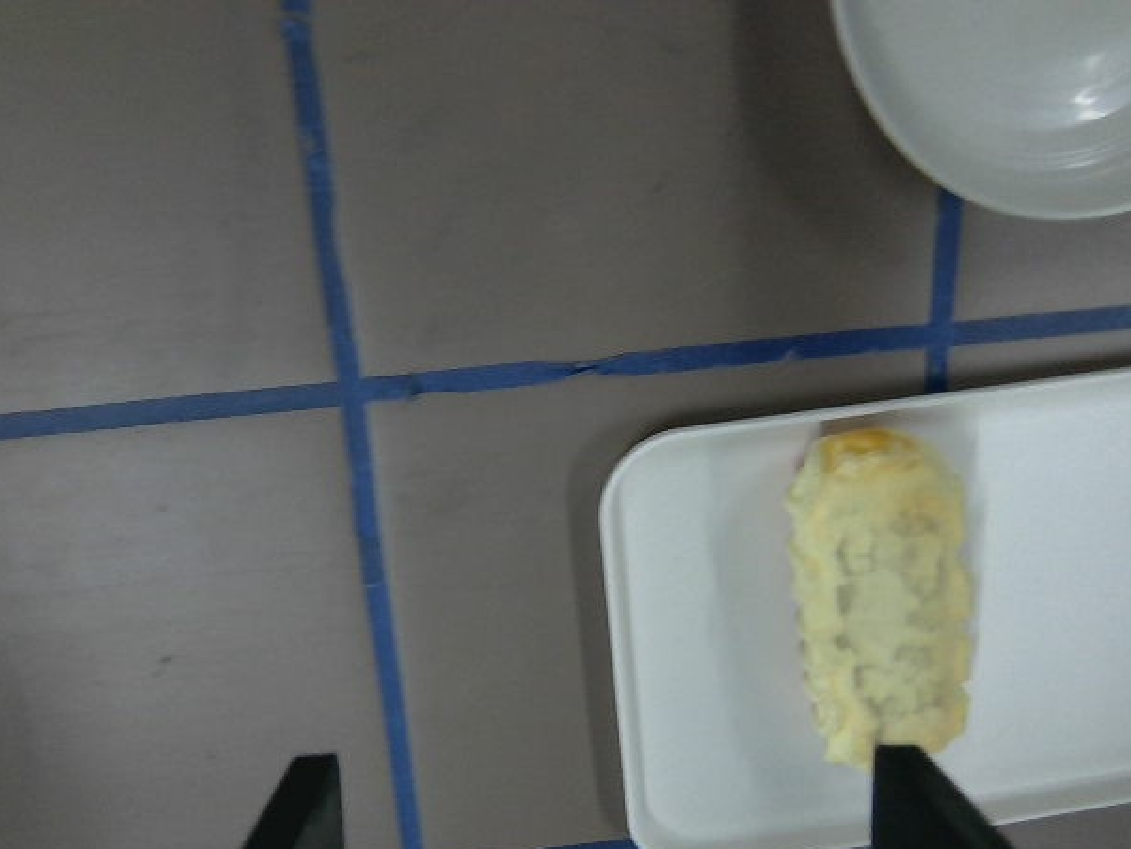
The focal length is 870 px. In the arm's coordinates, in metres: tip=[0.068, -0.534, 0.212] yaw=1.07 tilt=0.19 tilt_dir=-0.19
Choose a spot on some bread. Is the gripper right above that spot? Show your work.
Bread: at (874, 499)
Where the gripper would land: (537, 460)
Error right in the picture ~ 0.125 m
Error up in the picture ~ -0.008 m
Picture right, in the arm's axes = (cos(yaw), sin(yaw)) = (cos(1.07), sin(1.07)) = (0.480, 0.877)
Picture up, in the arm's axes = (-sin(yaw), cos(yaw)) = (-0.877, 0.480)
Move = error right * picture right + error up * picture up = 0.125 * (0.480, 0.877) + (-0.008) * (-0.877, 0.480) = (0.067, 0.106) m
Goal = tip + move = (0.068, -0.534) + (0.067, 0.106) = (0.135, -0.428) m
Distance to move = sqrt(0.067**2 + 0.106**2) = 0.125 m
Lined up (within 0.02 m)? 0.125 >= 0.02, so no
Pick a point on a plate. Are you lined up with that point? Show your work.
Plate: at (731, 782)
Where the gripper would land: (537, 460)
Error right in the picture ~ 0.090 m
Error up in the picture ~ -0.165 m
Picture right, in the arm's axes = (cos(yaw), sin(yaw)) = (cos(1.07), sin(1.07)) = (0.480, 0.877)
Picture up, in the arm's axes = (-sin(yaw), cos(yaw)) = (-0.877, 0.480)
Move = error right * picture right + error up * picture up = 0.090 * (0.480, 0.877) + (-0.165) * (-0.877, 0.480) = (0.188, 0.000) m
Goal = tip + move = (0.068, -0.534) + (0.188, 0.000) = (0.256, -0.534) m
Distance to move = sqrt(0.188**2 + 0.000**2) = 0.188 m
Lined up (within 0.02 m)? 0.188 >= 0.02, so no
